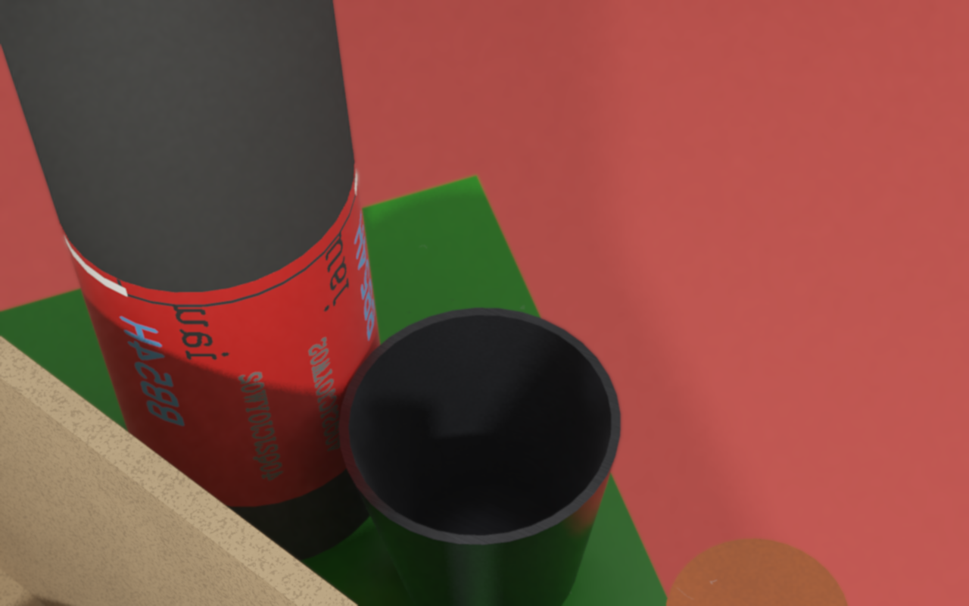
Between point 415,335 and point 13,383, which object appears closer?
point 13,383

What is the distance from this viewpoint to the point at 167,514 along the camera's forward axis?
0.497 m

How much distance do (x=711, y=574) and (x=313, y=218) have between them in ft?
0.817

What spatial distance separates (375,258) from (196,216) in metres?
0.231

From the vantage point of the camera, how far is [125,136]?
499mm

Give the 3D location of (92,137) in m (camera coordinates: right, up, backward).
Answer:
(-0.100, 0.042, -0.503)

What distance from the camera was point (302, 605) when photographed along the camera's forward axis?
0.474 m

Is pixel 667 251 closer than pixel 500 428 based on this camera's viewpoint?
No

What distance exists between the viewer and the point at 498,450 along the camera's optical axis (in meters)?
0.673

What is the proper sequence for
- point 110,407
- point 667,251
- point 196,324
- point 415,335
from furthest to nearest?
point 667,251 → point 110,407 → point 415,335 → point 196,324

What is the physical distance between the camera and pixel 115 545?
0.551 metres

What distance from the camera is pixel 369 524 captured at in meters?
0.683

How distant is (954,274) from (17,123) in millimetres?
900

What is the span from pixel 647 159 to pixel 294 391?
1.294 metres

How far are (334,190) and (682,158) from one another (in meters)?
1.333

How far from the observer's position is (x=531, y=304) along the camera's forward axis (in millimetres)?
737

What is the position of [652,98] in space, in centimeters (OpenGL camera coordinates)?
(16.3, 19.8, -191.2)

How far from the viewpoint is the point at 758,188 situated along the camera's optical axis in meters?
1.839

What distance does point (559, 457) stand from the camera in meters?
0.659

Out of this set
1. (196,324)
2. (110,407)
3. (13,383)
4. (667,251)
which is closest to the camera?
(13,383)

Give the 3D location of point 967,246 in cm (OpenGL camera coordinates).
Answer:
(43.6, 5.1, -179.0)

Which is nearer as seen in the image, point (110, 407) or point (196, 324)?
point (196, 324)

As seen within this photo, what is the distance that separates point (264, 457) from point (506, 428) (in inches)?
3.49
